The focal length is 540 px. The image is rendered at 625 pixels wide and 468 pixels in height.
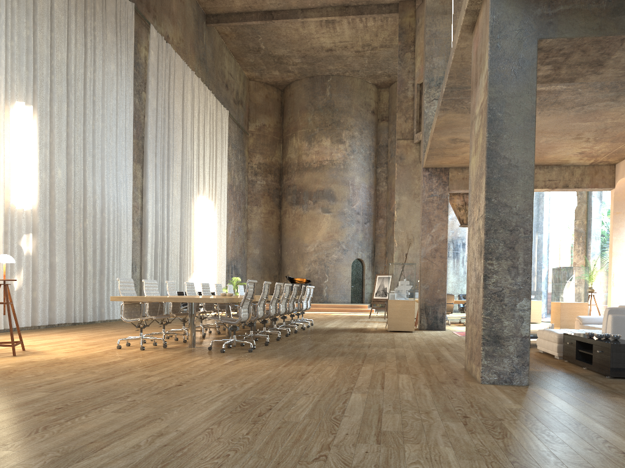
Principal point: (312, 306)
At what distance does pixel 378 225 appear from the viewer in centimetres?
2810

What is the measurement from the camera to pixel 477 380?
17.5 ft

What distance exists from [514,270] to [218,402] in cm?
301

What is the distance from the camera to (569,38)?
498cm

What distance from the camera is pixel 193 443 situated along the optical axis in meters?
2.99

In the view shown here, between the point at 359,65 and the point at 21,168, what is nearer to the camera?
the point at 21,168

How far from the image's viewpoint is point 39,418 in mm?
3496

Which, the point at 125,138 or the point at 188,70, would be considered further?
the point at 188,70

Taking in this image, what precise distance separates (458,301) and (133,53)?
37.9ft

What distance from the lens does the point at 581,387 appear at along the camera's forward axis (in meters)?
5.02

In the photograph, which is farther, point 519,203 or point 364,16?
point 364,16

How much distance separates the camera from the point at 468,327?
6.02 meters

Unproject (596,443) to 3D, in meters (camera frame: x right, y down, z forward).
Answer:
(1.64, 0.80, 3.11)

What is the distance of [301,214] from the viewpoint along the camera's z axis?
88.4 feet

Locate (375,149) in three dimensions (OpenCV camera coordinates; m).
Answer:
(3.27, -8.13, 27.77)

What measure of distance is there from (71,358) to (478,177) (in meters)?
5.20

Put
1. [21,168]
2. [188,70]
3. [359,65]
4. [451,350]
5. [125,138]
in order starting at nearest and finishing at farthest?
[451,350]
[21,168]
[125,138]
[188,70]
[359,65]

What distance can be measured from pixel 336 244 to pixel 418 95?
29.3ft

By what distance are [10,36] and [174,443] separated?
10265 mm

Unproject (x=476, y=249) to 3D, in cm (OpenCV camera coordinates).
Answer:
(170, -59, 553)

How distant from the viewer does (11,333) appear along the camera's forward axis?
6751mm

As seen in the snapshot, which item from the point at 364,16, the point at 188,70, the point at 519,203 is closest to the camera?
the point at 519,203

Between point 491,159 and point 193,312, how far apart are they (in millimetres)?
4802
